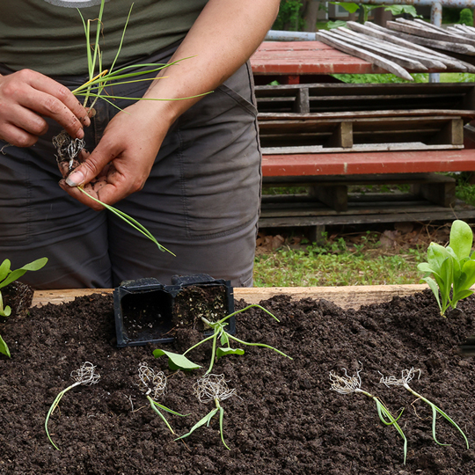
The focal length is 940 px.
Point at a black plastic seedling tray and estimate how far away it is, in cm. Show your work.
Pixel: (164, 307)
Endpoints: (114, 319), (231, 292)
Size in the image = √((231 − 114)² + (319 − 292)²) = 120 px
True size ≈ 14.6 cm
Distance = focal length × true size / size in the image = 940 × 14.6 / 120 = 114.4 cm
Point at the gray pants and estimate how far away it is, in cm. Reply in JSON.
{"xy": [165, 206], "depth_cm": 126.8}
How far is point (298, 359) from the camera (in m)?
1.107
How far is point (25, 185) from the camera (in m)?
1.253
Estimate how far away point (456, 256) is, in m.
1.156
